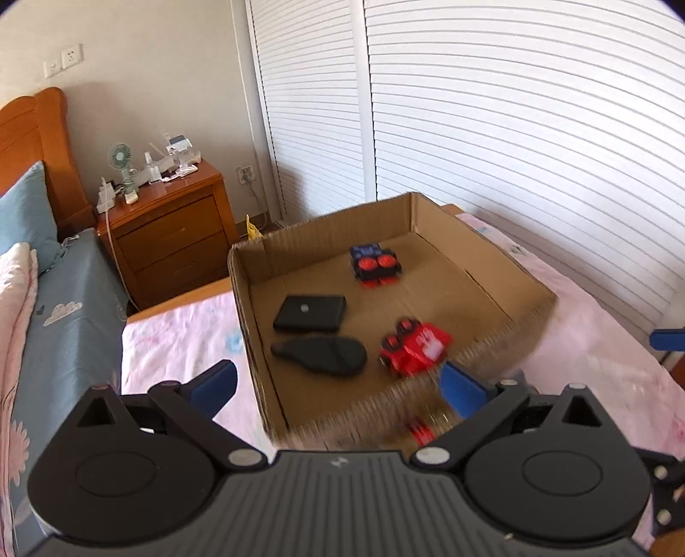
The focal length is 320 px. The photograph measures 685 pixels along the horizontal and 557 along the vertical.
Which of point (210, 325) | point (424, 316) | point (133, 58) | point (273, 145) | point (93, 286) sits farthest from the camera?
point (273, 145)

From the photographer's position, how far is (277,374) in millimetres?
279

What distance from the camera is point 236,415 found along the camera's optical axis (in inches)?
10.58

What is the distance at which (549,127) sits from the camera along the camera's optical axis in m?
0.377

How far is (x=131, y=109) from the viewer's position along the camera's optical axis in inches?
37.09

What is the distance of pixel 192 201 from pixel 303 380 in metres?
0.916

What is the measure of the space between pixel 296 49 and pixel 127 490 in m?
1.162

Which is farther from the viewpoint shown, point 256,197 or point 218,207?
point 256,197

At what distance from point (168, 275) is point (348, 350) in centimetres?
100.6

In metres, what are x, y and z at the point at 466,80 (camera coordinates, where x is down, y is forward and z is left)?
(-0.376, 0.454, -0.231)

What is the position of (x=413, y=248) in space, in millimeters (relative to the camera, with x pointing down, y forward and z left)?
(-53, 411, -99)

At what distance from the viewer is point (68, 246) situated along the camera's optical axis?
2.587ft

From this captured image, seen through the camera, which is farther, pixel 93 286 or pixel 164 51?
pixel 164 51

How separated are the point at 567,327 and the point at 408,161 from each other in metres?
0.532

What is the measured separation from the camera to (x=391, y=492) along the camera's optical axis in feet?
0.151

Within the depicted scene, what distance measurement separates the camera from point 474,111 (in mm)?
479

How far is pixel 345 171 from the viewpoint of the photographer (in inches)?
37.84

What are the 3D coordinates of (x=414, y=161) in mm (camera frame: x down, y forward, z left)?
(-289, 675, -172)

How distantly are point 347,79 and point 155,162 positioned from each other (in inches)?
32.48

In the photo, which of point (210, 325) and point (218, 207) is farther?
point (218, 207)

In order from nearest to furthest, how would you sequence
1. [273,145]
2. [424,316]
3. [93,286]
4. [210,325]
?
[424,316] < [210,325] < [93,286] < [273,145]

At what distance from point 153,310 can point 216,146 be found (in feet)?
3.774

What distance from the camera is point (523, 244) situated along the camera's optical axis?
1.741 feet
